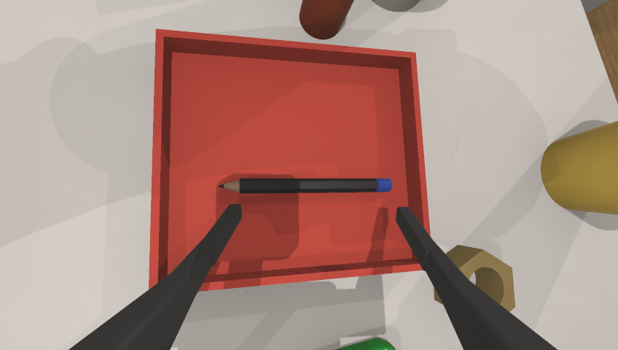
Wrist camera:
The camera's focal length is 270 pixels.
In the end effector's own frame, reaching the nut @ (487, 276) takes a move of 4.2 in to the right, 2.0 in down and 0.6 in forward.
Only counting the approach direction, the pencil @ (308, 185) is forward of the fingertip plane by 0.5 in.
The horizontal and vertical correction to target the pencil @ (308, 185) is 0.2 in to the left and 0.4 in up.
From the fingertips, the distance to the point at (534, 135) comes to 7.1 in.
Along its own axes, the gripper should go toward the tray @ (283, 134) by 0.8 in to the left and 1.4 in up.
The image puts the tray @ (283, 134) at a depth of 6.2 in.
